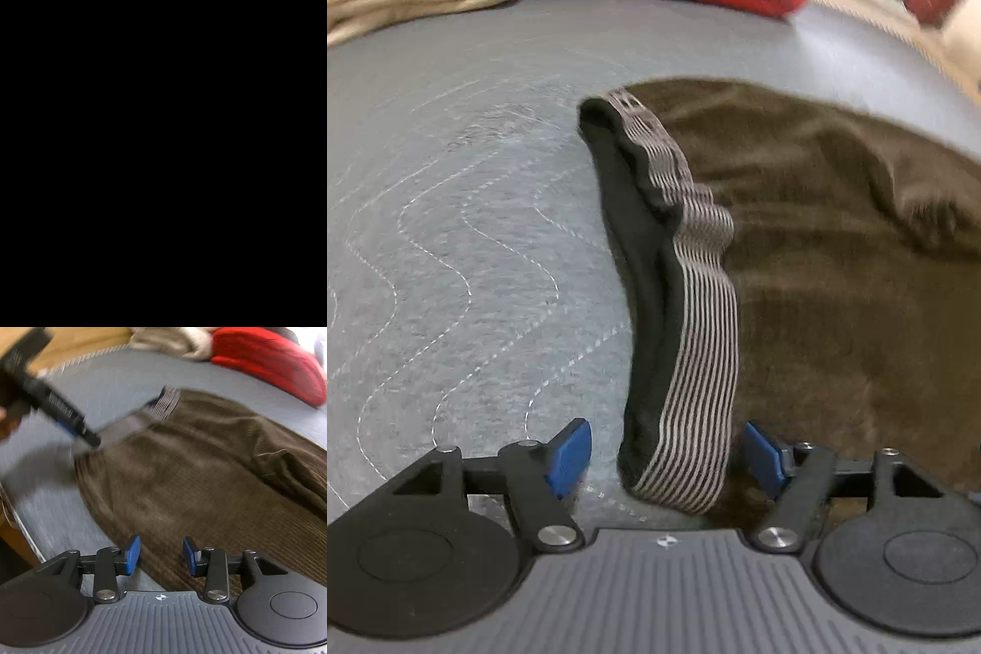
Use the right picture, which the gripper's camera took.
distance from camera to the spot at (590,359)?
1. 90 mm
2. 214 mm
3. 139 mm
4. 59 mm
2.
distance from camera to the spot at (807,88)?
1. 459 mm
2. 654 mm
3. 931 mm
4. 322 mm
1.
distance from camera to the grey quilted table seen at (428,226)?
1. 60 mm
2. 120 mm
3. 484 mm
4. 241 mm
4.
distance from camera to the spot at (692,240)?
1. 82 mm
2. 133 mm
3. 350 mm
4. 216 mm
4.
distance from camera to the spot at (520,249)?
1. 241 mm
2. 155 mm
1.
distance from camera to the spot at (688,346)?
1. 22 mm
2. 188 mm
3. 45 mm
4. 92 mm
2.
